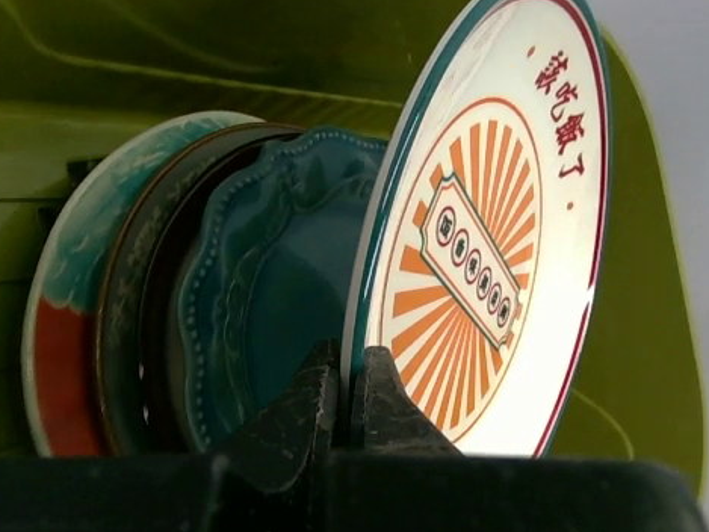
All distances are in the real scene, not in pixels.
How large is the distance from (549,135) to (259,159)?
11.3cm

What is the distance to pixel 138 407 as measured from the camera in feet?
0.669

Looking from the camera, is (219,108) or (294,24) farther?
(219,108)

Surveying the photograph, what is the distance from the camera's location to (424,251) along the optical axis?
175 millimetres

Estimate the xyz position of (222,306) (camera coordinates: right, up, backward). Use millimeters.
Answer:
(-46, -14, -209)

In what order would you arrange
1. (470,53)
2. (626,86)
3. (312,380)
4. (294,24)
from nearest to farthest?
(312,380), (470,53), (294,24), (626,86)

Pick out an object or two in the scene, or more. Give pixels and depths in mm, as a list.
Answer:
- dark-rimmed plate (148, 316): 205 mm
- orange sunburst plate (487, 247): 211 mm
- olive-green plastic bin (133, 46): 229 mm
- teal scalloped plate (269, 271): 217 mm
- red-and-teal plate (64, 333): 201 mm

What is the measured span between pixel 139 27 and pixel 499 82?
13.1 cm

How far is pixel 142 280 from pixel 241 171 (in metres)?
0.054

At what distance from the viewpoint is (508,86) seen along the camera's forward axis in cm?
19.5

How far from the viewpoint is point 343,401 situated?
0.102 meters

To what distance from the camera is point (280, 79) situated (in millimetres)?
280

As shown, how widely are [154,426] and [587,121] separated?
0.201 m

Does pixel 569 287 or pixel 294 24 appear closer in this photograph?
pixel 294 24

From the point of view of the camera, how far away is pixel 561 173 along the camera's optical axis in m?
0.247

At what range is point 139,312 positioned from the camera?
0.207 m

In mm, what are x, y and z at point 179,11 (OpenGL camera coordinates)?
(-62, 91, -217)

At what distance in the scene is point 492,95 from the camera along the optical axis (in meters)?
0.189
